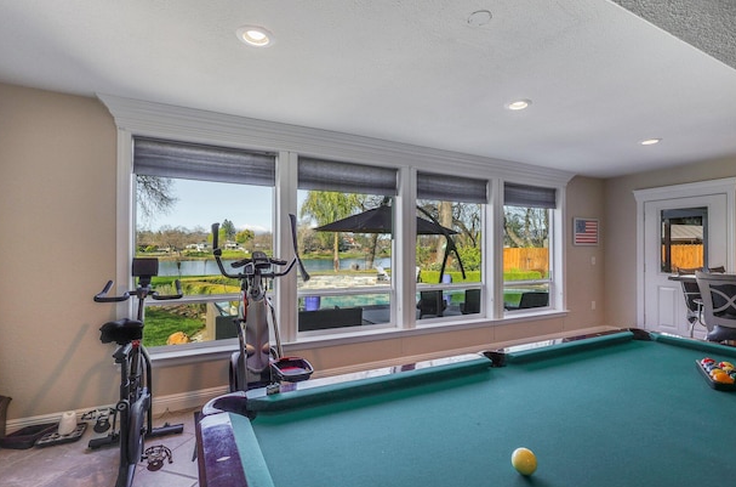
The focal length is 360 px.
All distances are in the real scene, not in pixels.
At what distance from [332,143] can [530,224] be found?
9.97 feet

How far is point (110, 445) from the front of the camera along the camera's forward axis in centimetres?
232

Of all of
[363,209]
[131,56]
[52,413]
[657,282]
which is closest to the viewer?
[131,56]

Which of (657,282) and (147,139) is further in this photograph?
(657,282)

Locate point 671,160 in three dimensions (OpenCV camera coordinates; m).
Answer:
(3.71, -1.01, 4.41)

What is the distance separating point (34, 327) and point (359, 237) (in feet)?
8.55

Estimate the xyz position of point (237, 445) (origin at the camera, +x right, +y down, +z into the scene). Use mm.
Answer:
(-350, 540, 971)

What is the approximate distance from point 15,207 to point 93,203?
43 cm

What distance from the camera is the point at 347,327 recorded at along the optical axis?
3.63 m

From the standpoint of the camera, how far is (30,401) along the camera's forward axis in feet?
8.11

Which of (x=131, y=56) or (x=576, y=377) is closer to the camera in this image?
(x=576, y=377)

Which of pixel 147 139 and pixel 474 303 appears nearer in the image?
pixel 147 139

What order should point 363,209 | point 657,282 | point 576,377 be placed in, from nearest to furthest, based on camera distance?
point 576,377
point 363,209
point 657,282

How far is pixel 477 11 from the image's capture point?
169 cm

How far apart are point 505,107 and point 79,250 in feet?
10.9

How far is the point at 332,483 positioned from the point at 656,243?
567 cm

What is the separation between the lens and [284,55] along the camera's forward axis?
6.86 feet

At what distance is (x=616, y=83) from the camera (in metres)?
2.37

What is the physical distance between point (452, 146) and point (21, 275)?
375 cm

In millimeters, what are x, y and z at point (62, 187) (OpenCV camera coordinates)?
(-2154, -392, 2589)

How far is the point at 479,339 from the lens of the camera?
14.0 feet

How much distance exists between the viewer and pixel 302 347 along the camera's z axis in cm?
328

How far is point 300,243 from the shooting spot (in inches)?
137
